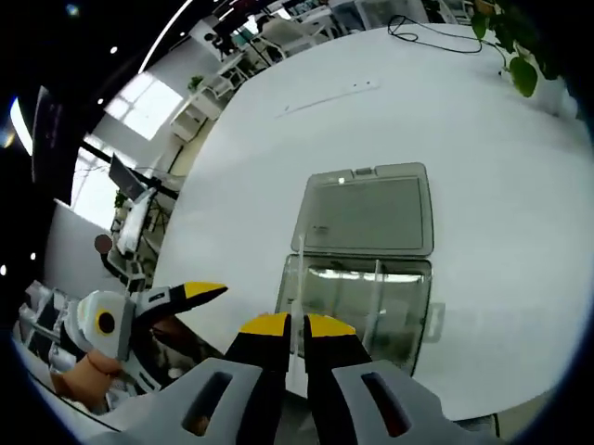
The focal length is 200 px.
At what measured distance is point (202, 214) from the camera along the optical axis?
0.491 metres

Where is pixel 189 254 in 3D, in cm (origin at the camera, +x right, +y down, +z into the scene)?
(-28.5, 7.4, 46.0)

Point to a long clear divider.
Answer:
(295,279)

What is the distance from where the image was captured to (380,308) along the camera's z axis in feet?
0.637

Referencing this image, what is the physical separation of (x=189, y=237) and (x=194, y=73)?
604.1cm

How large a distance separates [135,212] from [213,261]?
0.746 meters

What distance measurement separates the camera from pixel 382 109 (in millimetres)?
295

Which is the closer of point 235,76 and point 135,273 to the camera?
point 135,273

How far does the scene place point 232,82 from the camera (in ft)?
8.282

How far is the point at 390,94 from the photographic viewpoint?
0.299m

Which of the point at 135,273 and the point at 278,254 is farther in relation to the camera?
the point at 135,273

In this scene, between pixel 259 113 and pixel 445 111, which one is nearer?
pixel 445 111

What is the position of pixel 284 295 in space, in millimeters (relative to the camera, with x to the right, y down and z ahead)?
(-16, 81, 222)

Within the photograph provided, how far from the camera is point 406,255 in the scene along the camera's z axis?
6.47 inches

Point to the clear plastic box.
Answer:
(371, 209)

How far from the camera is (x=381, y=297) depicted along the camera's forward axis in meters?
0.198

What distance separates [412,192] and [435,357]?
193 millimetres

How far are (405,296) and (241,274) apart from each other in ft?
0.859

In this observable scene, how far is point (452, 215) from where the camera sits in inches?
7.18
